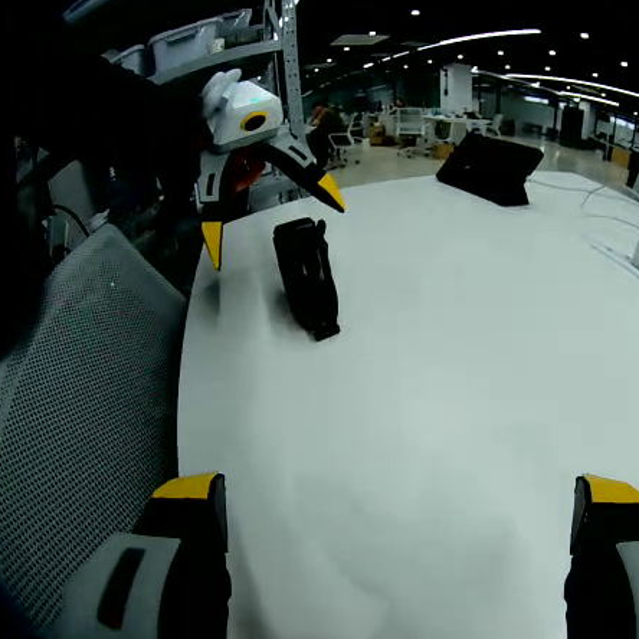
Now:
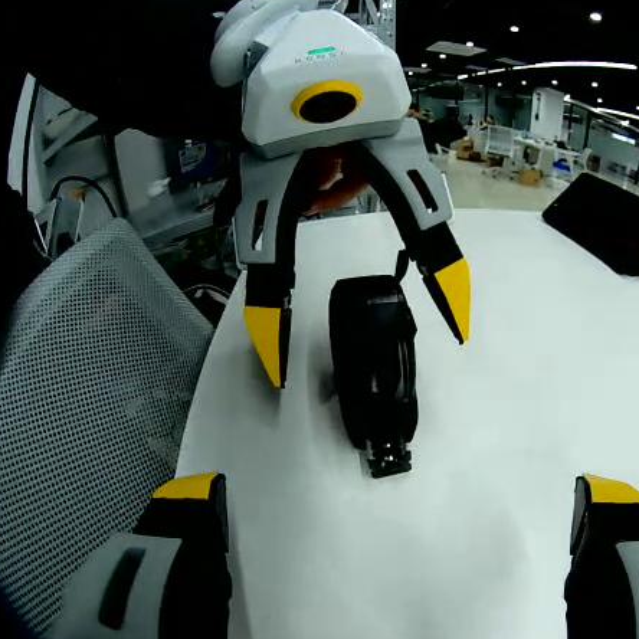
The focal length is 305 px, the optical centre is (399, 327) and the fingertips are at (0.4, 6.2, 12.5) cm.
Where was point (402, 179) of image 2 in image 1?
[287, 151]
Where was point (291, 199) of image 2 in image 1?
[225, 173]
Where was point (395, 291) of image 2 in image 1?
[310, 221]
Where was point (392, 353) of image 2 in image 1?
[314, 255]
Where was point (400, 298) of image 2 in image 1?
[314, 224]
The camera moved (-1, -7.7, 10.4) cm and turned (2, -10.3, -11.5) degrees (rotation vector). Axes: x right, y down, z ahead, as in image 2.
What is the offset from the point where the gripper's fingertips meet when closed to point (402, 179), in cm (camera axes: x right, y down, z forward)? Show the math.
In image 1: (287, 151)
Lens distortion: too large to triangulate
Depth by eye ≈ 14.3 cm
Right of the camera ≈ 0.1 cm
Down from the camera ≈ -7.6 cm
From the fingertips = (right, down, depth) - fingertips = (0.1, -7.6, 14.3) - (0.4, 6.2, 12.5) = (-0.3, -13.8, 1.8) cm
Would the fingertips close on that exact spot? no
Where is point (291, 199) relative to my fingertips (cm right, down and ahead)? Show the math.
In image 1: (225, 173)
Lens distortion: too large to triangulate
Depth by eye ≈ 14.5 cm
Right of the camera ≈ -5.8 cm
Down from the camera ≈ -6.8 cm
From the fingertips = (right, down, depth) - fingertips = (-5.8, -6.8, 14.5) - (0.4, 6.2, 12.5) = (-6.2, -13.0, 2.0) cm
Would the fingertips close on that exact spot? no
